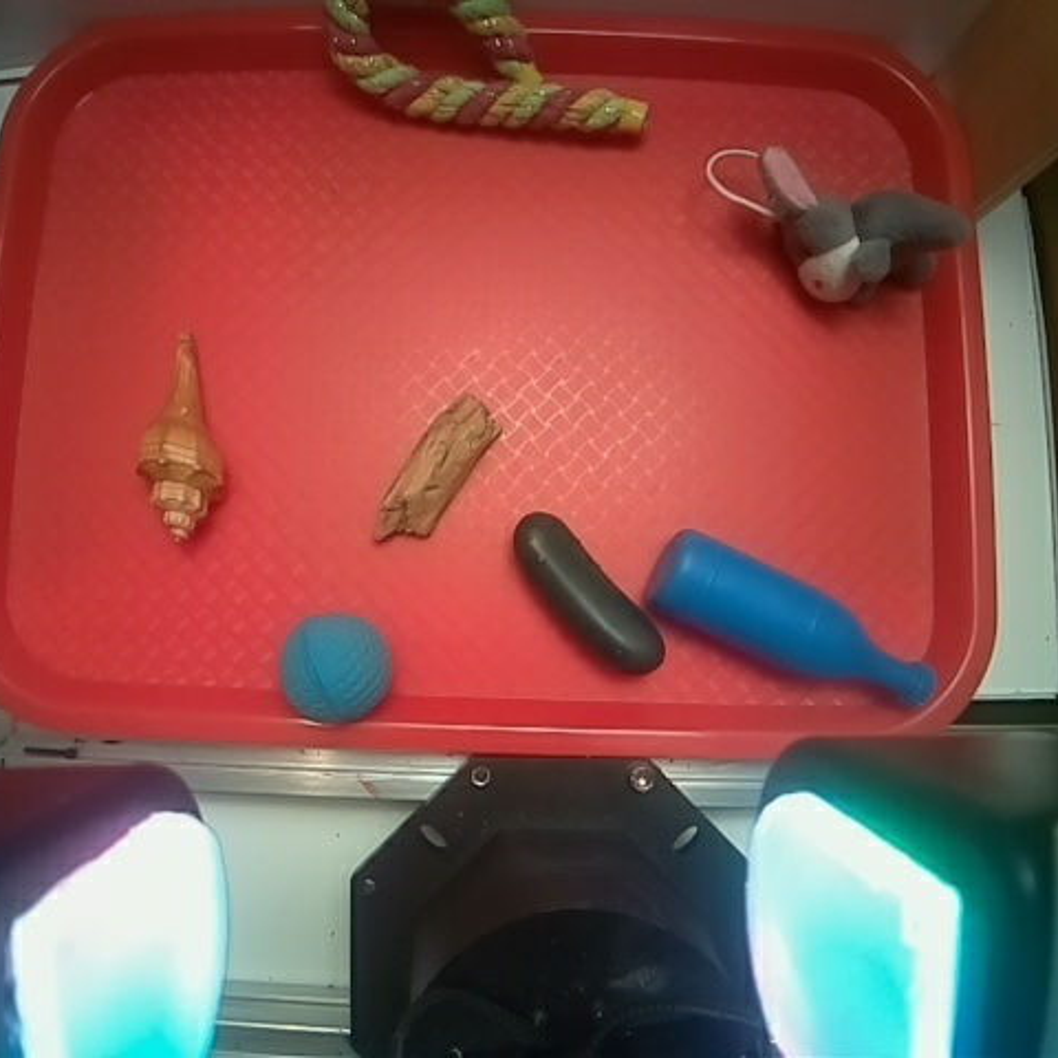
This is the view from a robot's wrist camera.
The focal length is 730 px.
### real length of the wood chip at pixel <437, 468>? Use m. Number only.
0.069

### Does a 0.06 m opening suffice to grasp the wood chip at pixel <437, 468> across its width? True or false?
true

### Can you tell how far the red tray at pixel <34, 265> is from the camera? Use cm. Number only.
31.7

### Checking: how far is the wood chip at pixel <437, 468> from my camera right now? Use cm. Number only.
29.7

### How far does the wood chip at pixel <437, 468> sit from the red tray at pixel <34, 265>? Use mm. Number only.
207

